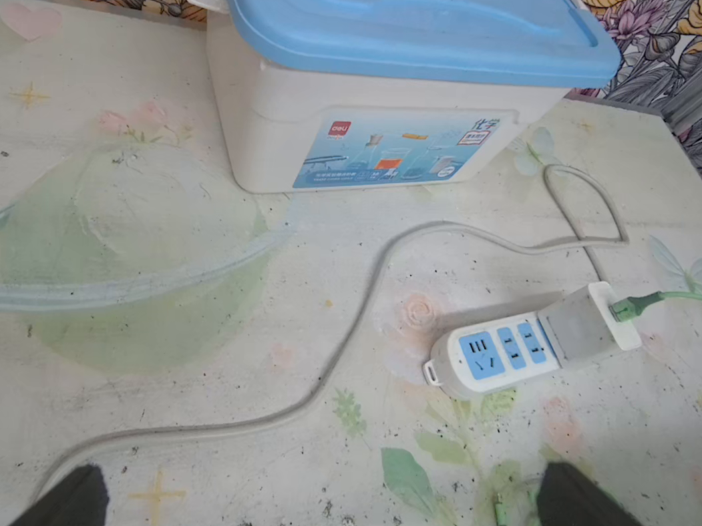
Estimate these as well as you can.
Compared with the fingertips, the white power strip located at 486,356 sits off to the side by 13.1 cm right.
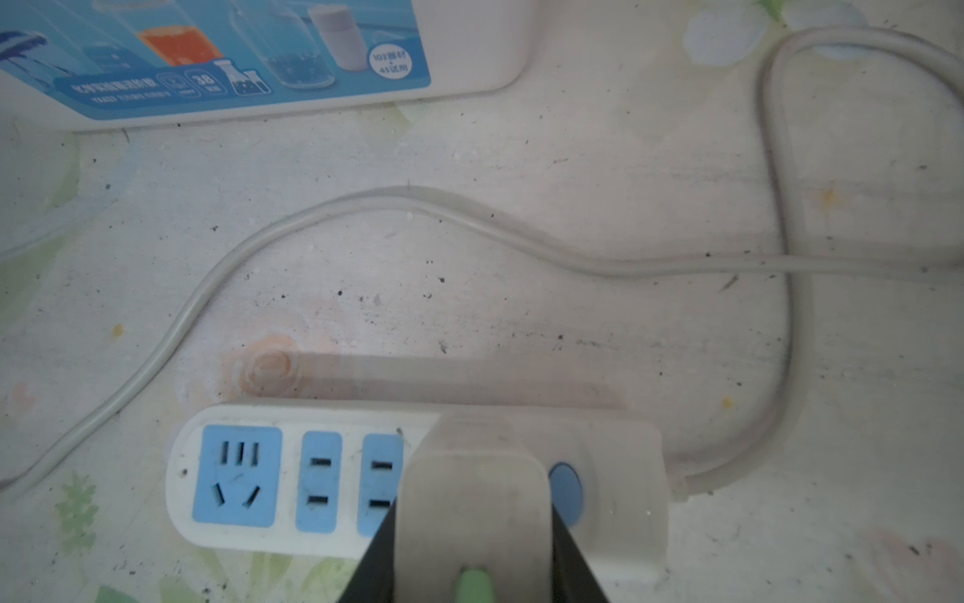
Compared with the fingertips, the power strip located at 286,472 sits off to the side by 7.4 cm left.
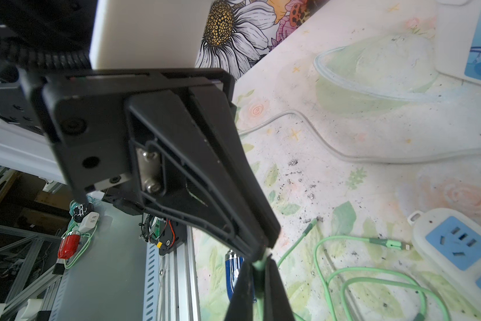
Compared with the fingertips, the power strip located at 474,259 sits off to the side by 19.1 cm right.
